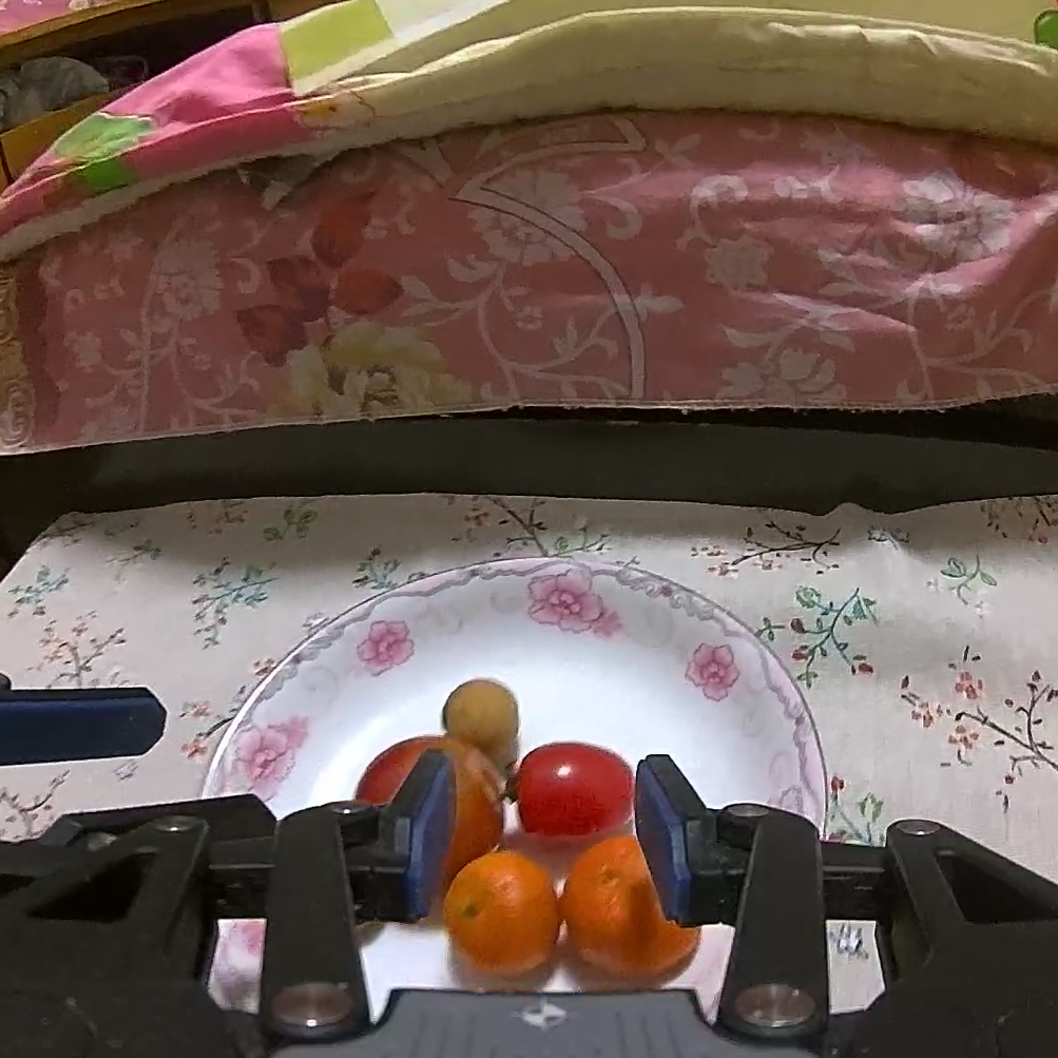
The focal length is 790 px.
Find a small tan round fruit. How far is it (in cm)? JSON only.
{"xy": [479, 711], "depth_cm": 23.2}
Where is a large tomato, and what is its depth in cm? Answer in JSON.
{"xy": [479, 796], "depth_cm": 19.9}
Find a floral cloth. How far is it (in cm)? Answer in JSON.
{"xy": [601, 258], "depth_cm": 27.1}
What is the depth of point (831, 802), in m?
0.219
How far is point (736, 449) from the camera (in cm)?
29.5
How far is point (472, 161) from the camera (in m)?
0.271
